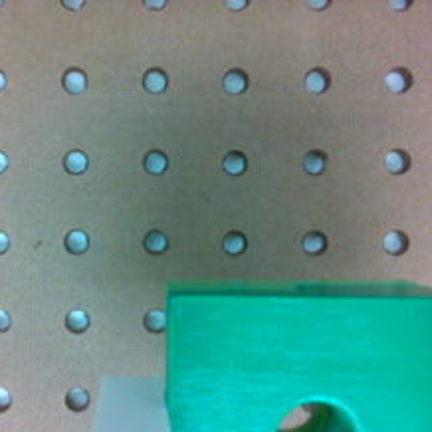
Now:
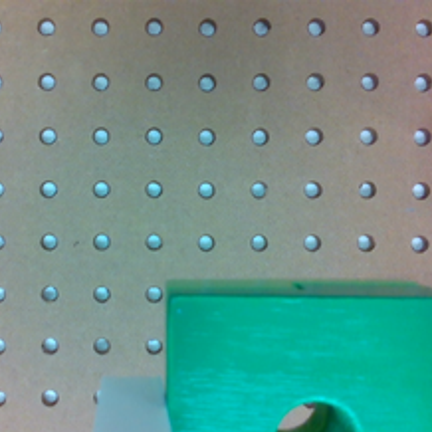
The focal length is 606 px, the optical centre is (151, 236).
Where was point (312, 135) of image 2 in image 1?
[395, 80]
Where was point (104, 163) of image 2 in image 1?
[79, 122]
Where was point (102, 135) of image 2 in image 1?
[76, 80]
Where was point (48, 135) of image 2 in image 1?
out of view
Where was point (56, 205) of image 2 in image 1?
[7, 186]
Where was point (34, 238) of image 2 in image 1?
out of view
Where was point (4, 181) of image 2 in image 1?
out of view
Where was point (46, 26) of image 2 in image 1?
out of view
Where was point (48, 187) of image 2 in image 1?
out of view
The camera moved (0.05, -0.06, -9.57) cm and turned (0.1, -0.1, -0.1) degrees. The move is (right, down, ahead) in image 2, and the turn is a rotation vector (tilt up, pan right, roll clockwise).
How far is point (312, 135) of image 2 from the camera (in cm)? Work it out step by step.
Match in image 1: (395, 80)
Lens distortion: small
Without the rotation = (395, 80) rotated by (-0.1, 0.1, 0.1) degrees = (396, 81)
Disparity in x = 396 - 312 = 84 px
Pixels from centre = 396 - 151 = 245 px
Depth = (focal length · move right - pixels from centre · move ahead) / disparity = (606 · 0.05 - 245 · (-9.57)) / 84 = (30.3 - (-2344.65)) / 84 = 2374.95 / 84 = 28.3 cm
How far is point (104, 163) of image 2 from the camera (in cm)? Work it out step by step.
Match in image 1: (79, 122)
Lens distortion: small
Without the rotation = (79, 122) rotated by (-0.1, 0.1, 0.1) degrees = (80, 123)
Disparity in y = 123 - 163 = -40 px
Pixels from centre = 123 - 236 = -113 px
Depth = (focal length · move down - pixels from centre · move ahead) / disparity = (606 · (-0.06) - (-113) · (-9.57)) / (-40) = (-36.36 - 1081.41) / (-40) = -1117.77 / (-40) = 27.9 cm
